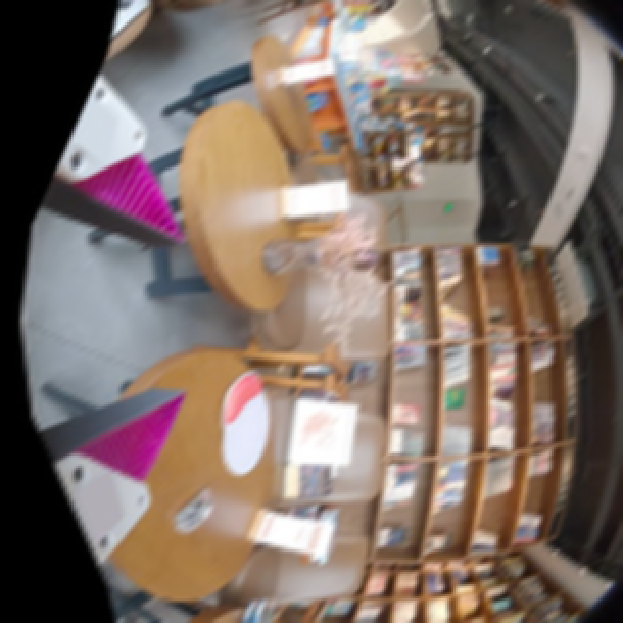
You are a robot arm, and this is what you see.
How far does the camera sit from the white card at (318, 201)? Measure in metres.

The white card at (318, 201) sits about 0.94 metres away.

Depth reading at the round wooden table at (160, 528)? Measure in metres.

Roughly 0.37 metres from the viewpoint.

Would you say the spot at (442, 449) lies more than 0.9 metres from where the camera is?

Yes.

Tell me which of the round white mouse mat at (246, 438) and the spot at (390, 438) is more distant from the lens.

The spot at (390, 438).

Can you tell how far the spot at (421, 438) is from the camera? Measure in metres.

2.03 metres or so.

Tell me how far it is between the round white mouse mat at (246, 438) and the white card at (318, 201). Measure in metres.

About 0.74 metres, straight-line.

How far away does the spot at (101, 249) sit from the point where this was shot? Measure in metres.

Estimated at 0.82 metres.

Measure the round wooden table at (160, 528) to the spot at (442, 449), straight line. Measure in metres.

approx 2.10 metres

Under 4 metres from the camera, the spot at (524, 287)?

Yes.

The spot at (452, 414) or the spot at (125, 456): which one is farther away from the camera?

The spot at (452, 414) is farther.

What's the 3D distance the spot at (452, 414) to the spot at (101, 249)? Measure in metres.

I'd say 2.59 metres.

